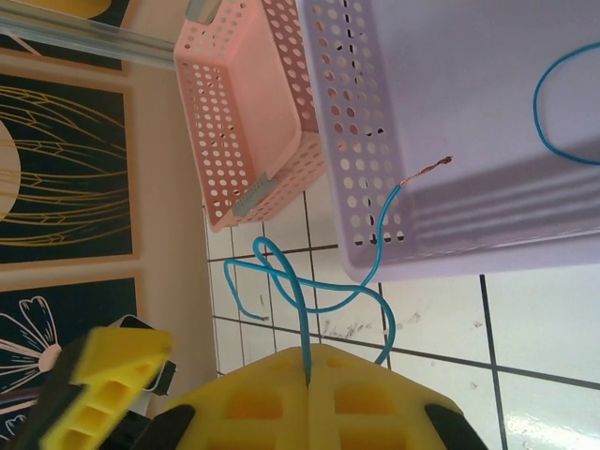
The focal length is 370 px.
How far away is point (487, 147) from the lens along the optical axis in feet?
0.85

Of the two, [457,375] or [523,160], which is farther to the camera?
[457,375]

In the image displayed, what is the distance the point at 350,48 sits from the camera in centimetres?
31.2

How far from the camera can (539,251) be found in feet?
0.53

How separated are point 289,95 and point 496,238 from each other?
0.641 ft

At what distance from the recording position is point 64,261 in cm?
61.9

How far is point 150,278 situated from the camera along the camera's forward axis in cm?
69.4

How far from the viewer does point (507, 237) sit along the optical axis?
250 millimetres

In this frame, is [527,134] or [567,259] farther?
[527,134]

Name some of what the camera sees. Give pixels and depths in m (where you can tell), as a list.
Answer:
- lilac basket (441, 94): 0.284 m
- blue cable (305, 298)

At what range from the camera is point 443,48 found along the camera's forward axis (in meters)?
0.28

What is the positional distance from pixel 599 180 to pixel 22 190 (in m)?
0.73

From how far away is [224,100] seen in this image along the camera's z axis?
1.778 feet

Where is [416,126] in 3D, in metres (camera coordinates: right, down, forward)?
(0.096, -0.084, 0.303)

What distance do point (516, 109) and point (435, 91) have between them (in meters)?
0.07

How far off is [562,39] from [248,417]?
0.881ft

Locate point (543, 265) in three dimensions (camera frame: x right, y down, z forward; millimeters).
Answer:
(107, 16, 162)

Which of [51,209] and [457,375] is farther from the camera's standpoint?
[51,209]
